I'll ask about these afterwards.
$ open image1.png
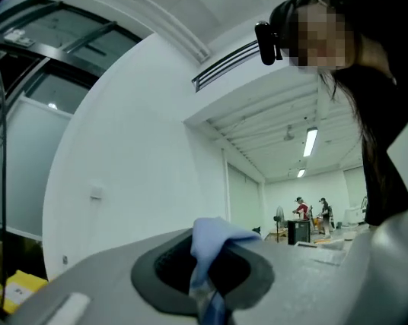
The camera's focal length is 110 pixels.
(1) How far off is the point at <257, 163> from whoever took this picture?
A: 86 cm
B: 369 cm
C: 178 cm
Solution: B: 369 cm
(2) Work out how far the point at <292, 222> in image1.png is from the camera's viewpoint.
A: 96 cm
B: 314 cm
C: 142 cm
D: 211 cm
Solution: D: 211 cm
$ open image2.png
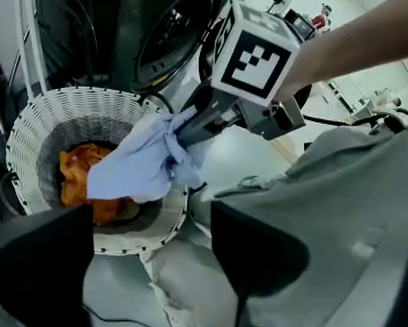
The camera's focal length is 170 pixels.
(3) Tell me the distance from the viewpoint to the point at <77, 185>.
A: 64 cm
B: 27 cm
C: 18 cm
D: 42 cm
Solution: D: 42 cm
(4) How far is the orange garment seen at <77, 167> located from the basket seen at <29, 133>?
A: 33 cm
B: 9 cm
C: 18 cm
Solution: C: 18 cm
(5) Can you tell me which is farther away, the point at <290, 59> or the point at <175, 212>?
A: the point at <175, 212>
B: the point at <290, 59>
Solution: A: the point at <175, 212>
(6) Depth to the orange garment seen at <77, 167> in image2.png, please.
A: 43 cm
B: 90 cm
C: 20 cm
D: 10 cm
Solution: A: 43 cm
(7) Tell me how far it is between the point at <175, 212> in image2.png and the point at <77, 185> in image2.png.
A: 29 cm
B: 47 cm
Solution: A: 29 cm
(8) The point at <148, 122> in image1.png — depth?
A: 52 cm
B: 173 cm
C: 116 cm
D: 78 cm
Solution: C: 116 cm
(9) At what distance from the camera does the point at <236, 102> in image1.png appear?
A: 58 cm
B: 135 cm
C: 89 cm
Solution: B: 135 cm
